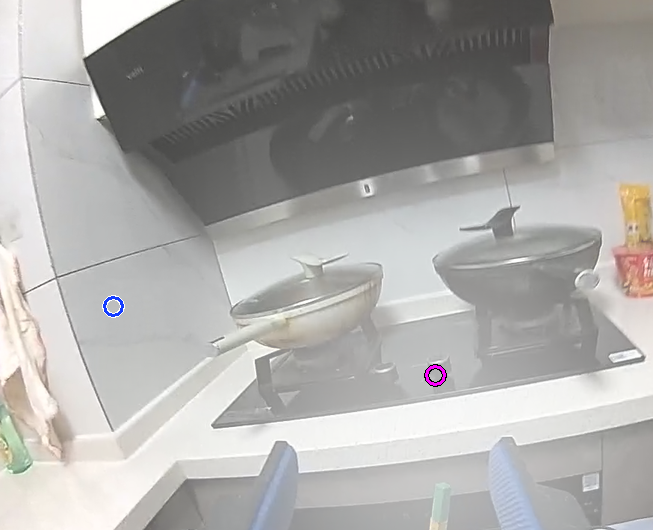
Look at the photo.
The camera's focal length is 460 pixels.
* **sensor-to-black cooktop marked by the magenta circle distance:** 28.6in
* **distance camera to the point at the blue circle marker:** 33.8in
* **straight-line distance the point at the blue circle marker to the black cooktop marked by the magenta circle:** 24.9in
